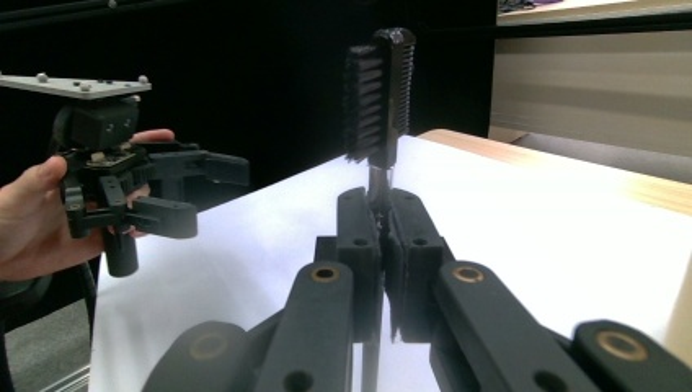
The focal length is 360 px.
distance point (691, 263) and the brush near (377, 90) The distance of point (691, 263) from the brush near (377, 90) is about 32.5 centimeters.
How far is point (296, 40) from where the picture was taken? The camera depth at point (296, 40) is 123.9 centimeters.
Distance, point (586, 173) to point (204, 85)? Between point (586, 173) and point (204, 85), the distance is 105.3 centimeters.
Range to point (586, 173)? In this image, the depth of point (586, 173) is roughly 44.3 centimeters.
How far back is point (136, 25) relative to the brush near (377, 90), as seen by the camera? With the brush near (377, 90) set to zero depth, point (136, 25) sits at 88.7 centimeters.
Which is further into the scene, point (204, 85) or point (632, 278)? Checking point (204, 85) against point (632, 278), the farther from the camera turns out to be point (204, 85).
